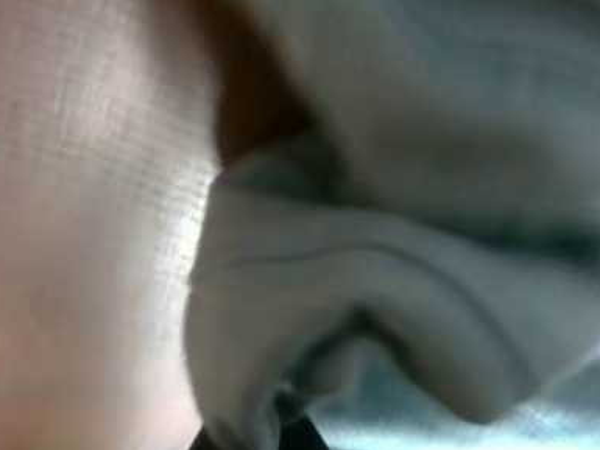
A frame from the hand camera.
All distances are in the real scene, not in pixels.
the spot at pixel (434,39) ↔ the spot at pixel (53,210) distance:
0.079 metres.
camera-nearest of the spot at pixel (91,53) and the spot at pixel (150,304):
The spot at pixel (91,53).
the spot at pixel (53,210) z-depth:
0.101 metres.
distance between the spot at pixel (150,304) and the spot at pixel (388,2):
0.082 metres.
more distant: the spot at pixel (485,287) or the spot at pixel (434,39):
The spot at pixel (485,287).
the spot at pixel (521,59) depth from viewpoint:
0.089 metres.
